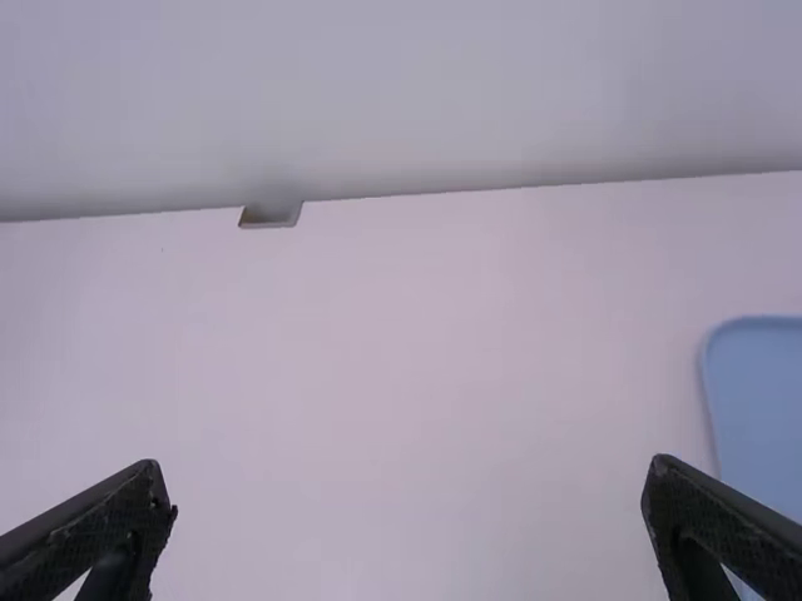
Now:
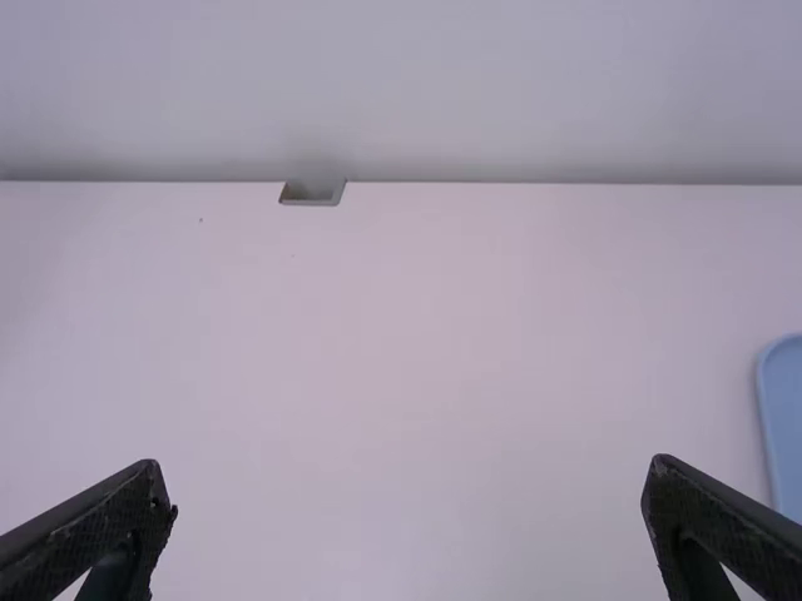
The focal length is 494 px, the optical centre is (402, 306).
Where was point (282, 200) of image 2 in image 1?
[242, 224]
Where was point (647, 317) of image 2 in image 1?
[596, 313]
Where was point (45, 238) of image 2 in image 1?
[8, 279]
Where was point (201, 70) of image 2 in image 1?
[150, 104]
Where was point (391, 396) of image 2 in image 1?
[353, 409]
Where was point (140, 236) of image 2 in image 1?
[103, 269]
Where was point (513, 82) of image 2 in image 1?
[452, 95]
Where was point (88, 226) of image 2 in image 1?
[51, 263]
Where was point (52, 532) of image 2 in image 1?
on the gripper
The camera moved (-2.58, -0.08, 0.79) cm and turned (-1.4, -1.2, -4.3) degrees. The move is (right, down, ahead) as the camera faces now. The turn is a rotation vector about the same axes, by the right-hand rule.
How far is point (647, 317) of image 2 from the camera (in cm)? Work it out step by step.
Same point in image 1: (596, 313)
Lens distortion: small
With the camera's turn undone = (596, 313) rotated by (1.4, 1.2, 4.3) degrees = (607, 316)
Shift in x = 607 − 647 = -40 px
Pixels from centre = 607 − 402 = 205 px
Depth = (focal length × move right − pixels from centre × move ahead) ÷ shift = (494 × (-2.58) − 205 × 0.79) ÷ (-40) = (-1274.52 − 161.95) ÷ (-40) = -1436.47 ÷ (-40) = 35.9 cm
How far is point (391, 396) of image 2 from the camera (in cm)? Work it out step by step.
Same point in image 1: (353, 409)
Lens distortion: small
With the camera's turn undone = (353, 409) rotated by (1.4, 1.2, 4.3) degrees = (357, 393)
Shift in x = 357 − 391 = -34 px
Pixels from centre = 357 − 402 = -45 px
Depth = (focal length × move right − pixels from centre × move ahead) ÷ shift = (494 × (-2.58) − (-45) × 0.79) ÷ (-34) = (-1274.52 − (-35.55)) ÷ (-34) = -1238.97 ÷ (-34) = 36.4 cm
